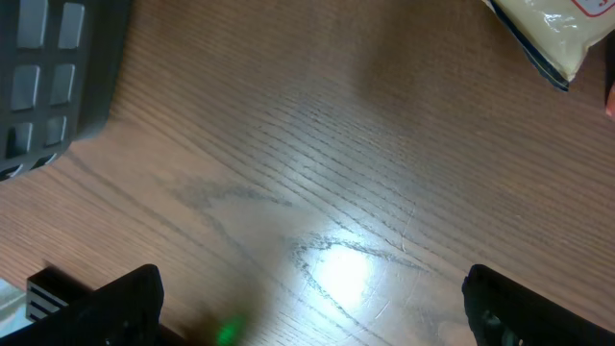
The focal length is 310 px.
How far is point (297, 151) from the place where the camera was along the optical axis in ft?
0.723

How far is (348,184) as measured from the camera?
217 millimetres

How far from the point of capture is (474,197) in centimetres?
19.6

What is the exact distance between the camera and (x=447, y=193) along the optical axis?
200 mm

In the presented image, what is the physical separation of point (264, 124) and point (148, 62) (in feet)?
0.335

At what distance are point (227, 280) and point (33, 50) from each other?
20.9 centimetres

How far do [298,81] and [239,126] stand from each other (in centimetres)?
5.5

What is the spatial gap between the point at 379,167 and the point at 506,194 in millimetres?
79

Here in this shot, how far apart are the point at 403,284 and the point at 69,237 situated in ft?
1.094

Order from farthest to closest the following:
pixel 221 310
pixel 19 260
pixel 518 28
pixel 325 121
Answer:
pixel 19 260, pixel 221 310, pixel 325 121, pixel 518 28

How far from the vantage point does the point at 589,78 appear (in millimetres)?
161

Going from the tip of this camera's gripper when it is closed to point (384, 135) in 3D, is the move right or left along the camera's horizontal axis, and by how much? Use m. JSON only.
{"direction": "right", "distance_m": 0.049}

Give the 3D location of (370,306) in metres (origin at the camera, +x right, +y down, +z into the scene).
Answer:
(0.048, 0.103, 0.242)

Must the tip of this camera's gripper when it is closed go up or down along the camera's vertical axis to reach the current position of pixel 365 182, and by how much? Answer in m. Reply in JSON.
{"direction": "up", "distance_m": 0.028}

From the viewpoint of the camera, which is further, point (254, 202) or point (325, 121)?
point (254, 202)

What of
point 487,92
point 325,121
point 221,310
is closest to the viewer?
point 487,92

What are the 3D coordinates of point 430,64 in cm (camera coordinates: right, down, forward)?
(7.0, -6.3, 18.0)

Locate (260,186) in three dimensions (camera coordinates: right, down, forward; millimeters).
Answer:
(-37, 10, 238)

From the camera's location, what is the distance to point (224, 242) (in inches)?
10.41

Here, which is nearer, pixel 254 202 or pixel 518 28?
pixel 518 28

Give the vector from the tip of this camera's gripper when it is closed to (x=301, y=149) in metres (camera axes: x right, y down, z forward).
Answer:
(-0.005, -0.051, 0.124)

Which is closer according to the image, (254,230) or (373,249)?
(373,249)

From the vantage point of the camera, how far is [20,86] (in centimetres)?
17.0

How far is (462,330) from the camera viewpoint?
0.226m

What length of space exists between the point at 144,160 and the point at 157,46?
93mm

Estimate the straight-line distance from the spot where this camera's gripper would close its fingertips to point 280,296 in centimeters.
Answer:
18.6

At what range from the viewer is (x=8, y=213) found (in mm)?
339
